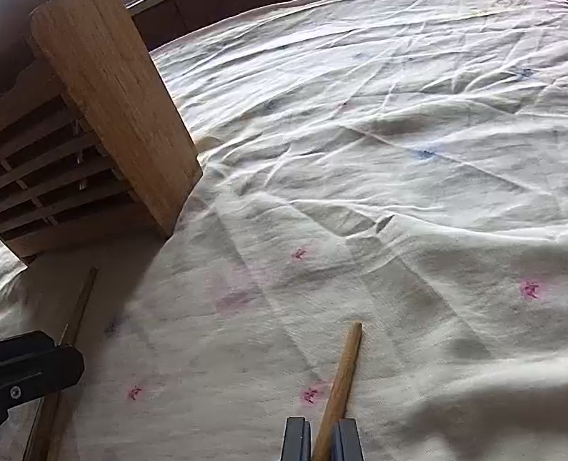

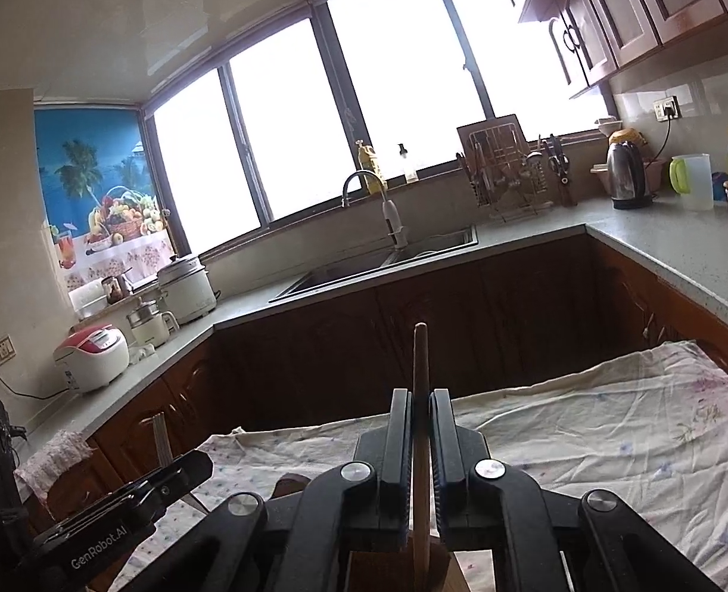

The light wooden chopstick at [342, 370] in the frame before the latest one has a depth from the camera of fourteen centimetres.
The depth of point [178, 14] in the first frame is one hundred thirteen centimetres.
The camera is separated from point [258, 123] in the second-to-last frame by twenty-eight centimetres.
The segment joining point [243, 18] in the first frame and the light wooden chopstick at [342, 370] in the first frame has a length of forty-six centimetres.
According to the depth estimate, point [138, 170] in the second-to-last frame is twenty-one centimetres from the camera.
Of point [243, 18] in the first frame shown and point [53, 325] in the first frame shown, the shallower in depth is point [53, 325] in the first frame shown.
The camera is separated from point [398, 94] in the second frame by one hundred sixty-six centimetres.
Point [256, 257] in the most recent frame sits one hundred ninety-seven centimetres from the camera.
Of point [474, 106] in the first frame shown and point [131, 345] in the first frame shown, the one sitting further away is point [474, 106] in the first frame shown.
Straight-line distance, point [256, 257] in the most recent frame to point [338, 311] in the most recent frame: ninety-two centimetres.
